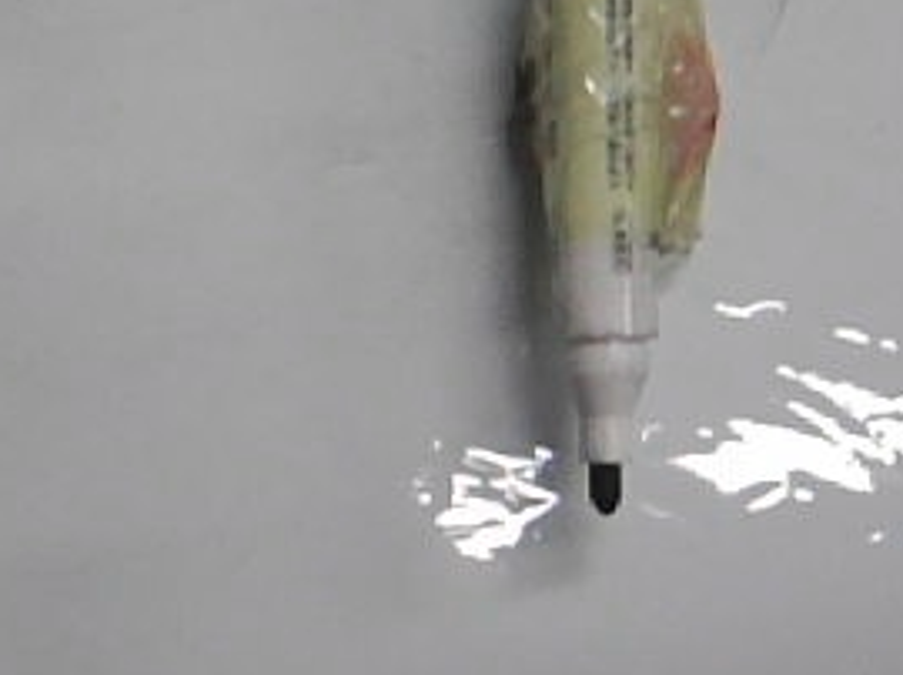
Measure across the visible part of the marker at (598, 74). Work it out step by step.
True size: about 2.7 cm
Edges: (535, 81), (712, 63)
Size in the image = sqrt((712 - 535)^2 + (81 - 63)^2) = 178 px
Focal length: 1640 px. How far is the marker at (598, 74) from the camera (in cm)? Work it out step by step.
Distance from the camera = focal length * true size / size in the image = 1640 * 2.7 / 178 = 24.9 cm
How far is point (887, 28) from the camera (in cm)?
26.4
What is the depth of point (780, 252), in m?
0.262
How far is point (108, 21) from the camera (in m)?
0.251
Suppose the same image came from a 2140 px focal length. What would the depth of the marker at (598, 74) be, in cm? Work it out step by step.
Distance from the camera = focal length * true size / size in the image = 2140 * 2.7 / 178 = 32.5 cm
